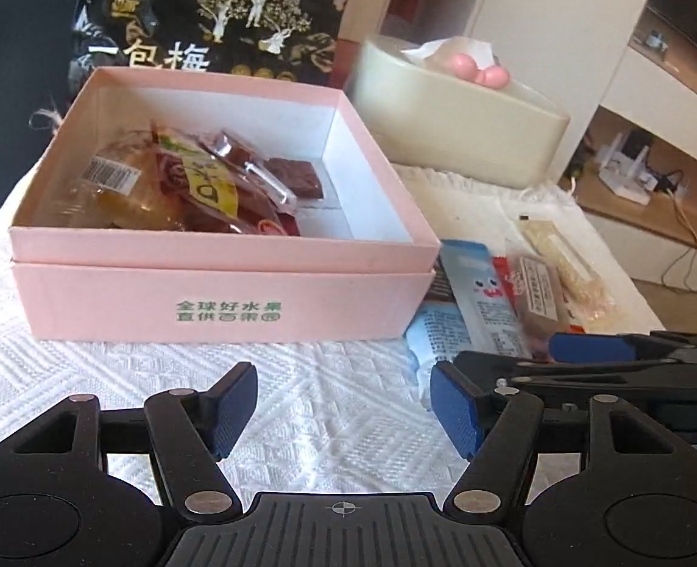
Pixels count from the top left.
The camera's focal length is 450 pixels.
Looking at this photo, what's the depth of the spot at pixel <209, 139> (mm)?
Its depth is about 306 mm.
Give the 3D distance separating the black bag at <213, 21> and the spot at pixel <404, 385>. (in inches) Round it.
Somewhere around 12 in.
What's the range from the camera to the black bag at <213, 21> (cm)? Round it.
32 cm, roughly.
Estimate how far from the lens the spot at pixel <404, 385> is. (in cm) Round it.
It's about 23 cm away.
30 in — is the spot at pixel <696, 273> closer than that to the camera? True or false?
false
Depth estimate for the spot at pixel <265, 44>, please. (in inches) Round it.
Roughly 14 in.
